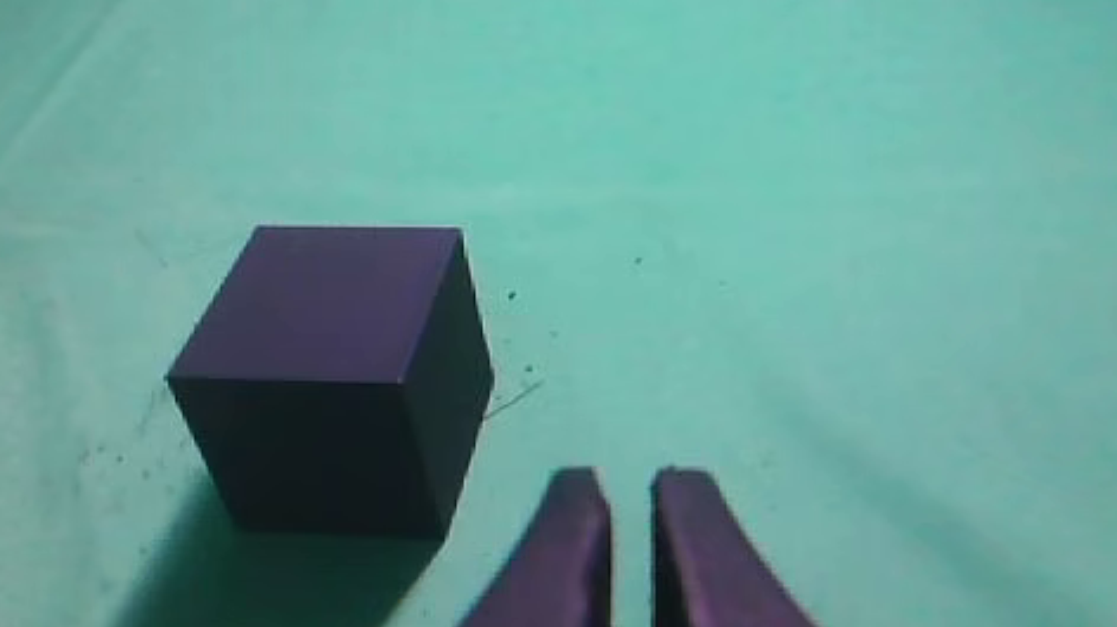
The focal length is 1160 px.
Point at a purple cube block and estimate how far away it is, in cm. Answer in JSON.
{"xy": [332, 375], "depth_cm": 25.6}
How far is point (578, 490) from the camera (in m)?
0.113
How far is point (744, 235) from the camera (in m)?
0.370
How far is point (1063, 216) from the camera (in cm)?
36.3
